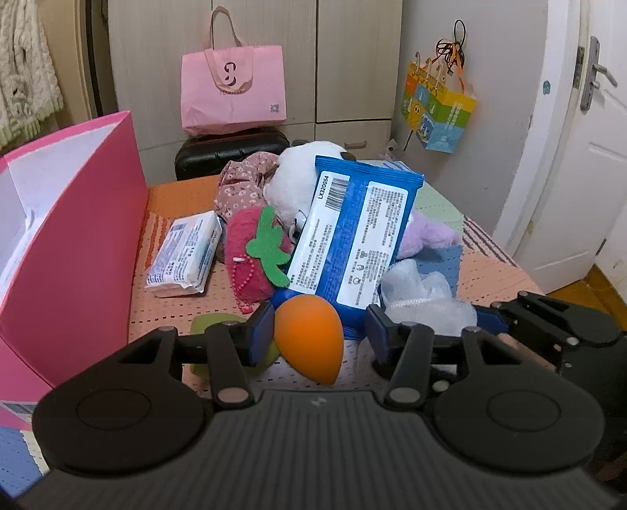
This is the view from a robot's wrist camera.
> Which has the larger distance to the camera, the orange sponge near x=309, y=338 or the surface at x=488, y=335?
That would be the orange sponge near x=309, y=338.
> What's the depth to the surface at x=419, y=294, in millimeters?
Depth: 162 millimeters.
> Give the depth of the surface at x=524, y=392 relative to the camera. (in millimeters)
About 50 millimeters from the camera.
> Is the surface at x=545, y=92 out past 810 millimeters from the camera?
No.
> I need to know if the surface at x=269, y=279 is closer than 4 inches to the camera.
No.
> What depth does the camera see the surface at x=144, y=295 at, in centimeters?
19.6 centimeters.
